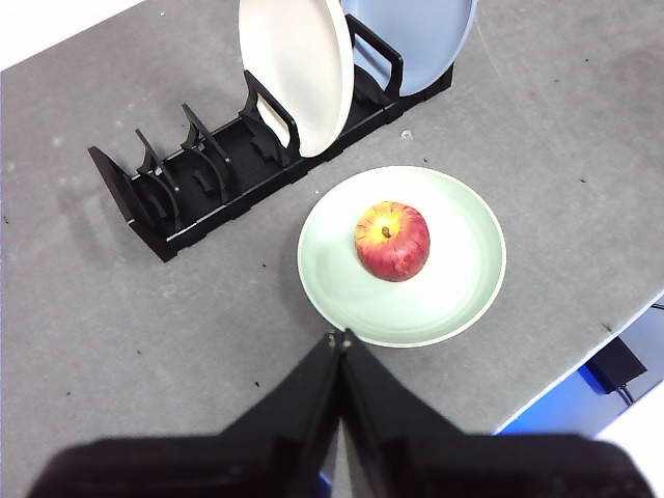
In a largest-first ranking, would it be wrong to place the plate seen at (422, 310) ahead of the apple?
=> no
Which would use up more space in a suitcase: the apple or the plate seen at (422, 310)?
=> the plate
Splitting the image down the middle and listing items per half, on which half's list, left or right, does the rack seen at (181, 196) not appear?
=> right
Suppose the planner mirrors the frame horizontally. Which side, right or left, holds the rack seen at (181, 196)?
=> right
